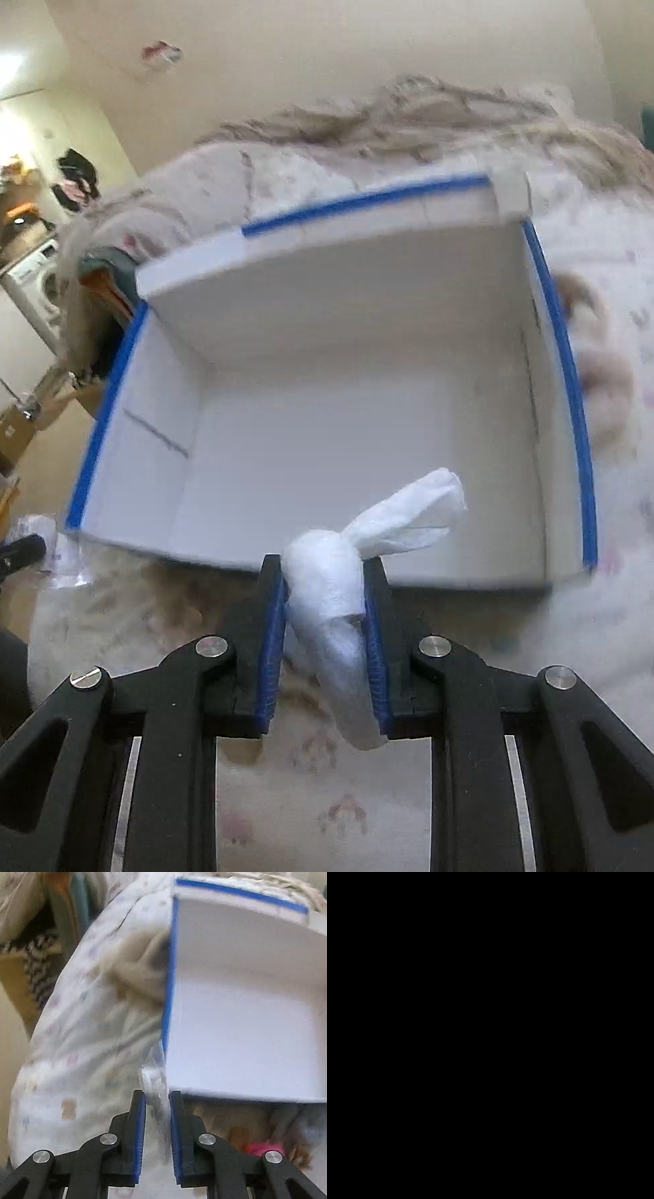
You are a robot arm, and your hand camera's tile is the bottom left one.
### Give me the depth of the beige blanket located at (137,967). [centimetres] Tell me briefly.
Estimated at 33.7cm.

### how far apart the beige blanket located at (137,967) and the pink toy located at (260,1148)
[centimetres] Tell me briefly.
My estimate is 30.6cm.

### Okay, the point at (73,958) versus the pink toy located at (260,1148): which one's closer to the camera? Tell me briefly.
the pink toy located at (260,1148)

